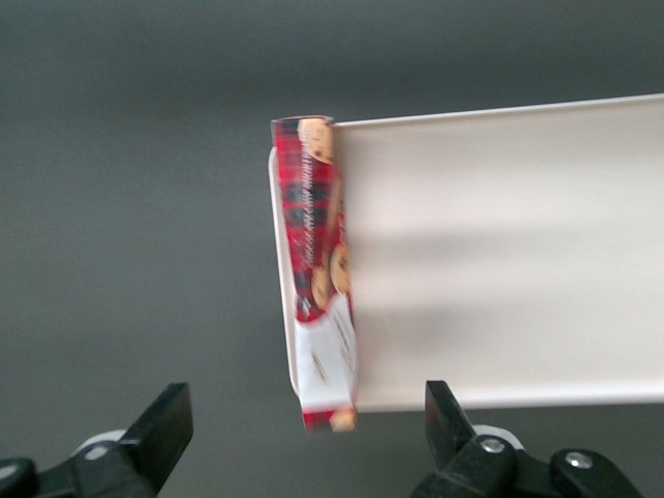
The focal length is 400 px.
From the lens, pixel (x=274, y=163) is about 371mm away.
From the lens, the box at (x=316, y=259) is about 289mm away.
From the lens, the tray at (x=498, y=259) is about 363mm away.
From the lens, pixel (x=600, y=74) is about 336mm away.
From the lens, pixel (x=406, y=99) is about 354mm away.
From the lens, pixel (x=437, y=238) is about 366mm away.
